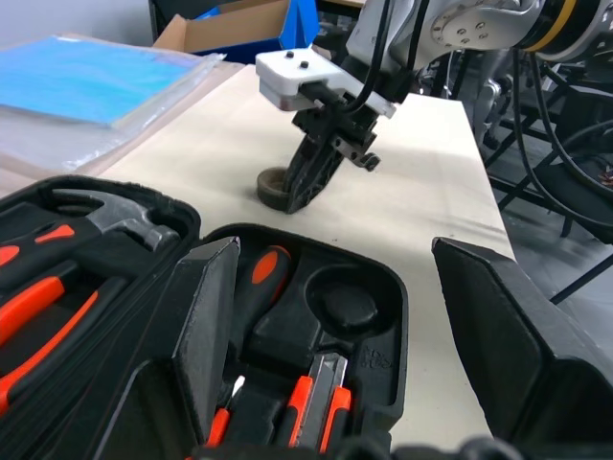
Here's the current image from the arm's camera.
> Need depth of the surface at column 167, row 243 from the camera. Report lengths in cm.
24.4
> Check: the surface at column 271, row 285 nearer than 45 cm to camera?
yep
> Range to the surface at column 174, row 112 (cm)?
44.8
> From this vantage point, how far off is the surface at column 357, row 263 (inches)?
9.8
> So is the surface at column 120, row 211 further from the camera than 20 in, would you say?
nope
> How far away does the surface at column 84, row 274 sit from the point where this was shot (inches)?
8.7
